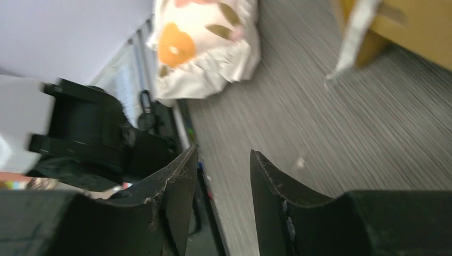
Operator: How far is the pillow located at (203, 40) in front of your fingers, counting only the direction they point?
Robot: Roughly 15.4 cm.
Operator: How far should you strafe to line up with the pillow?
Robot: 2.4 cm left.
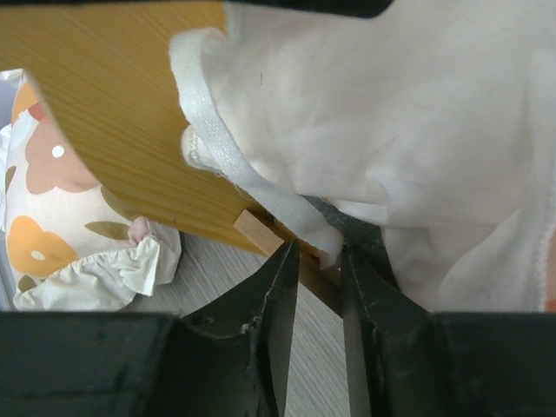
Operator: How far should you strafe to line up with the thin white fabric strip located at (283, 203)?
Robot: 1.0 cm left.
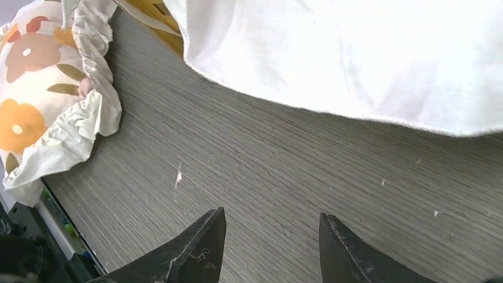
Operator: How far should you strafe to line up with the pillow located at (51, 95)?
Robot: 21.5 cm left.
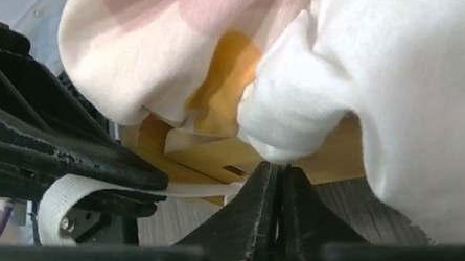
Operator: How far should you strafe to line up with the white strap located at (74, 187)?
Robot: 5.9 cm left.
